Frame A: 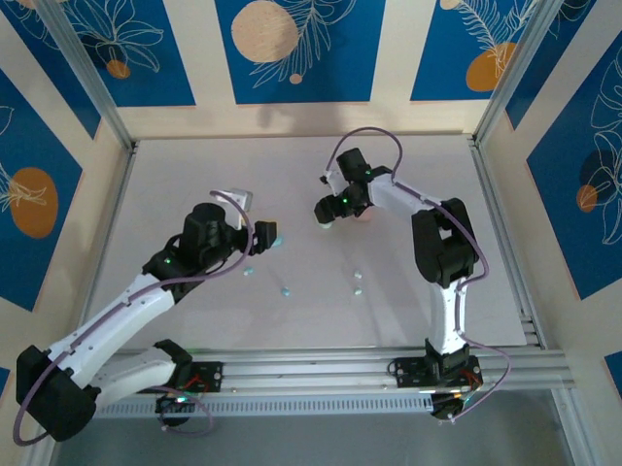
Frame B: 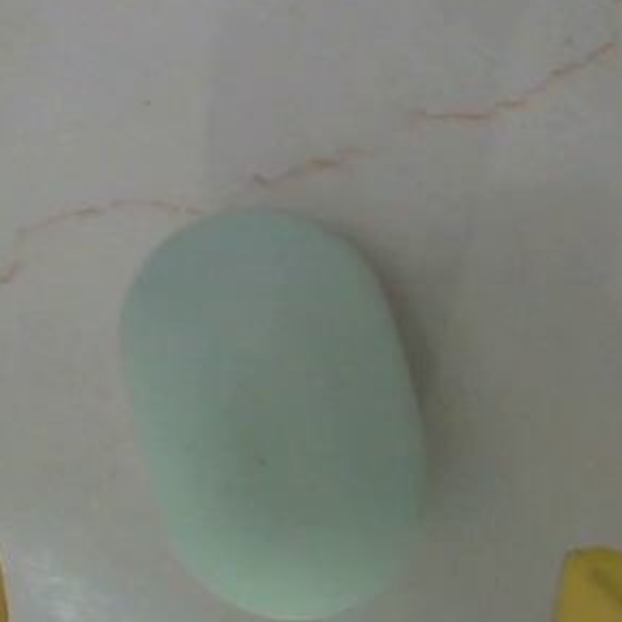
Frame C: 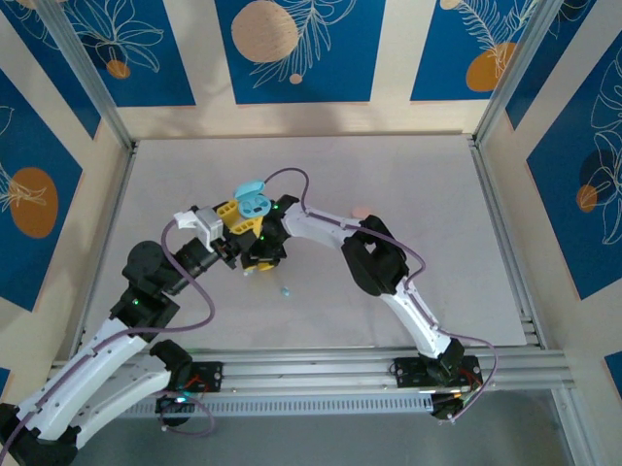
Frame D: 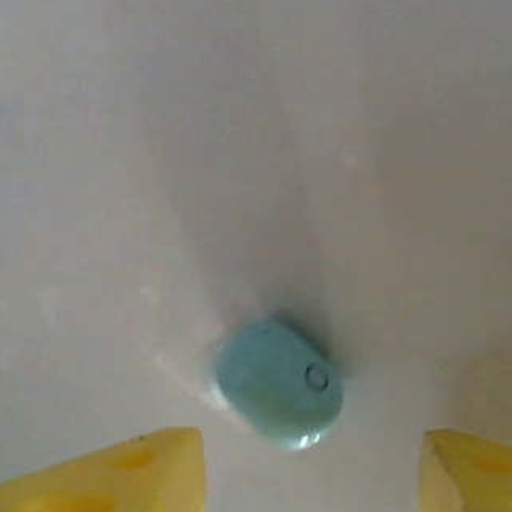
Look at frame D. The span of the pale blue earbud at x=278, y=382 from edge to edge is 21mm.
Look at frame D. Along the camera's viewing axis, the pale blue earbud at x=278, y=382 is 97mm out.
